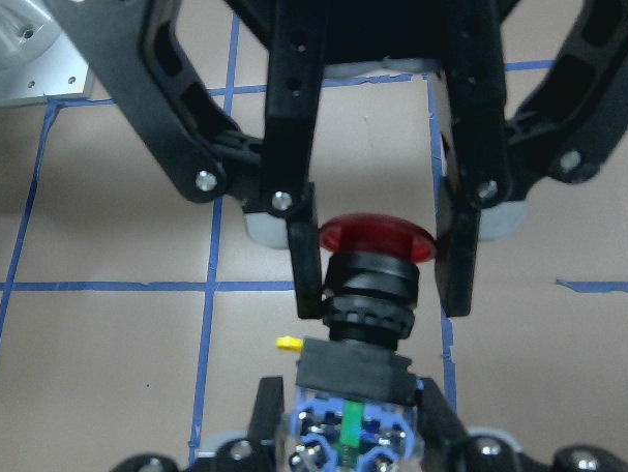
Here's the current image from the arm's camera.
- Can you tell if pixel x=165, y=370 is closer to the camera than pixel x=596, y=63? (Y/N)
- N.
- What's the z-distance of pixel x=470, y=94 from the camera? Report lengths in inches.
- 4.1 in.
- the depth at pixel x=159, y=27? Report lengths in inches.
- 4.3 in.
